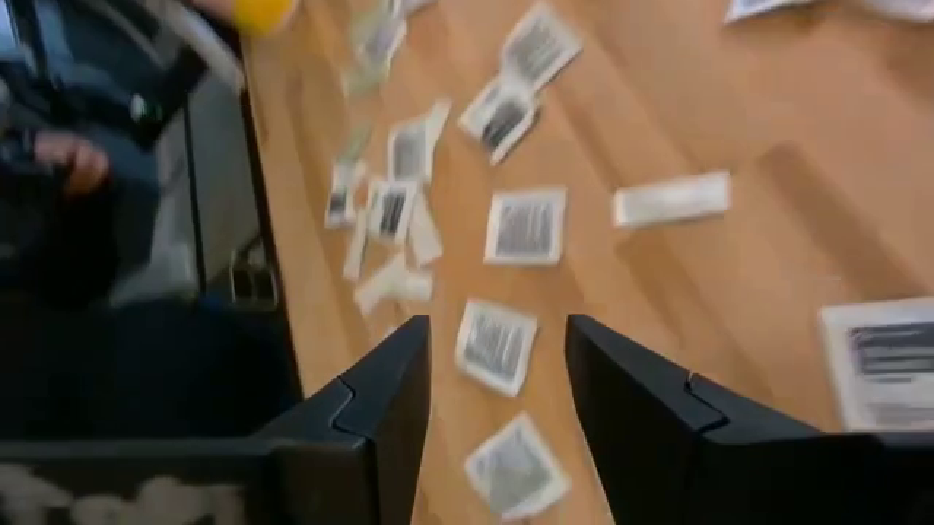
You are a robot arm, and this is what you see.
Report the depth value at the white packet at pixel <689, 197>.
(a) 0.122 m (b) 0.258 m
(b)
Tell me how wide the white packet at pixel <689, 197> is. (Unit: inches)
0.8 in
